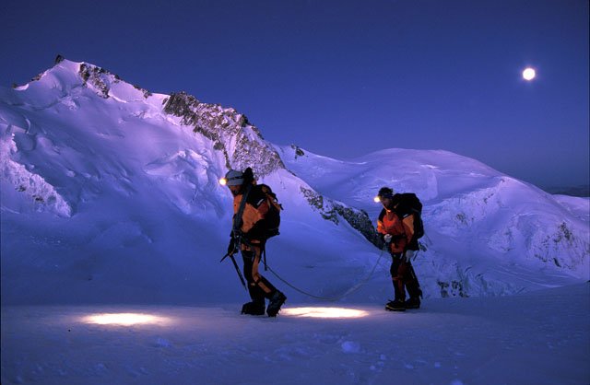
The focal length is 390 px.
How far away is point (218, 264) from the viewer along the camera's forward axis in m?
13.2

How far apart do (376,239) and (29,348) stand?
24.8 m

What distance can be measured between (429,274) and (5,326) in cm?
2608

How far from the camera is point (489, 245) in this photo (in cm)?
3856

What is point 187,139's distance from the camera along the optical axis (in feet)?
68.7

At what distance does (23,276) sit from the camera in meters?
3.43

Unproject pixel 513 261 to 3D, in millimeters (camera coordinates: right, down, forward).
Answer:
(20685, 6516, 37250)

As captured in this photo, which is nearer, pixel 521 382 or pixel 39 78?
pixel 521 382

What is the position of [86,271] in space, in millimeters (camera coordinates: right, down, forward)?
(-5036, 1901, 9469)

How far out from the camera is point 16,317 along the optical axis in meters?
2.49

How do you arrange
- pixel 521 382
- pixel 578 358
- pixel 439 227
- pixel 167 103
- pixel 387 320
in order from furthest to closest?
pixel 439 227 > pixel 167 103 > pixel 387 320 > pixel 578 358 > pixel 521 382

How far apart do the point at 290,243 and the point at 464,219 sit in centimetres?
2809

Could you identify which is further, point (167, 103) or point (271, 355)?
point (167, 103)

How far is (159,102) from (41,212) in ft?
41.8

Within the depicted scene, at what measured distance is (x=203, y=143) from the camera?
21.3 m

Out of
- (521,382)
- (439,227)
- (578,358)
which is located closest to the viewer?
(521,382)

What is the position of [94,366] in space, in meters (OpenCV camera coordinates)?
(-1.46, 1.27, 2.87)

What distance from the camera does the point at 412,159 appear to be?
4744 cm

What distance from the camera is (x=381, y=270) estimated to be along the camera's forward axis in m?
19.1

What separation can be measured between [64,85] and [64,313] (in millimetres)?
18254

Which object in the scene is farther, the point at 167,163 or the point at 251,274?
the point at 167,163

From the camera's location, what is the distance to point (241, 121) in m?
24.0

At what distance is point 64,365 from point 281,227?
17224 mm
